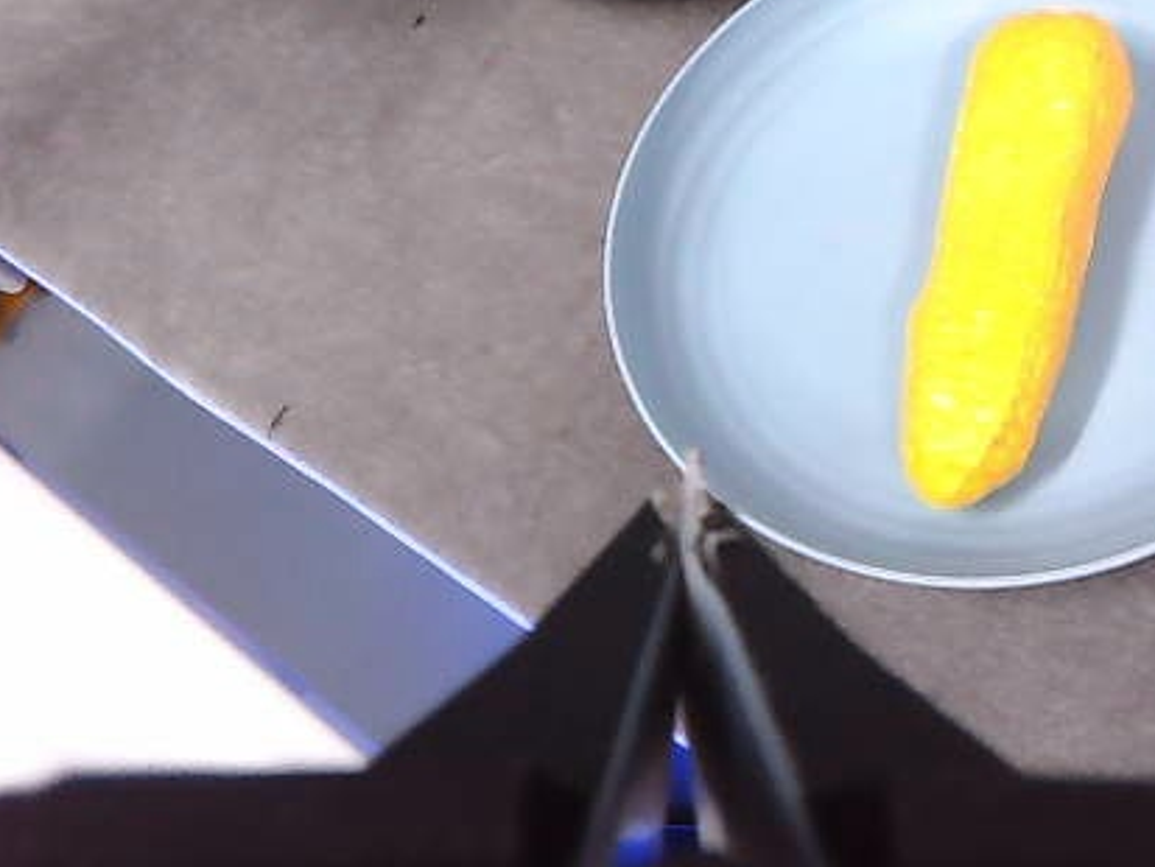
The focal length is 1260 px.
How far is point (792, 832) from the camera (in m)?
0.078
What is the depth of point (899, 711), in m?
0.088
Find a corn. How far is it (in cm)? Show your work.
Pixel: (1050, 90)
Endpoints: (945, 508), (1069, 11)
Size in the image = √((1069 - 945)² + (508 - 11)²) = 512 px
Actual size ≈ 12.8 cm
Distance = focal length × actual size / size in the image = 1260 × 12.8 / 512 = 31.5 cm
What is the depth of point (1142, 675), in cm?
27.7
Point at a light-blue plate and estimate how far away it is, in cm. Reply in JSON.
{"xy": [770, 225], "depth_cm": 36.1}
